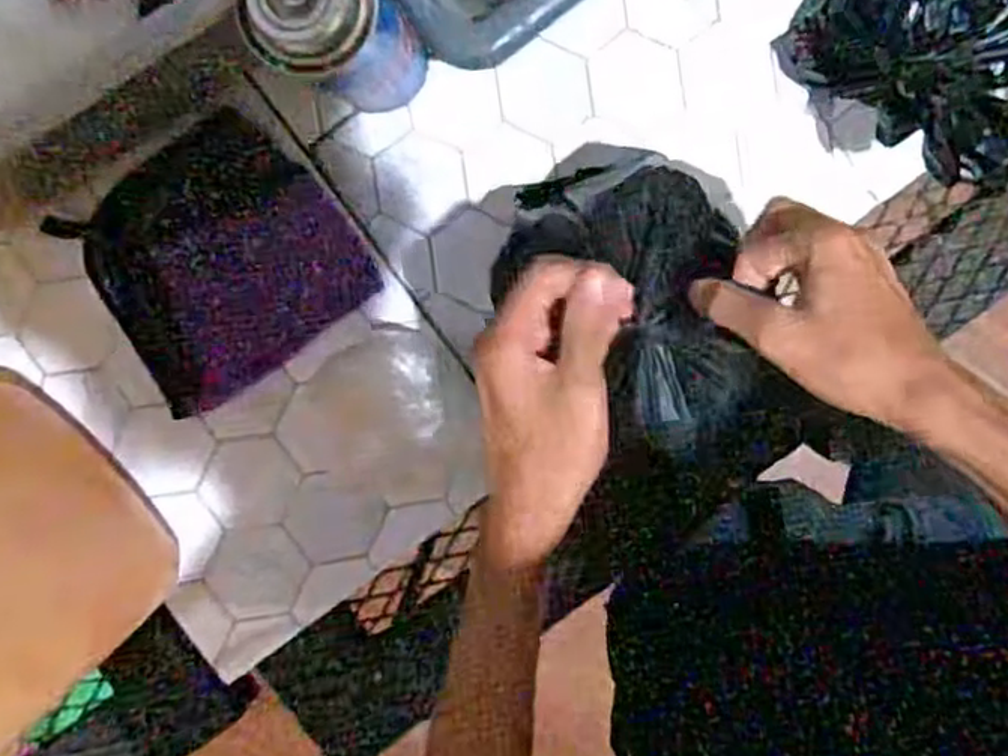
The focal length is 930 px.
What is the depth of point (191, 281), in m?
0.591
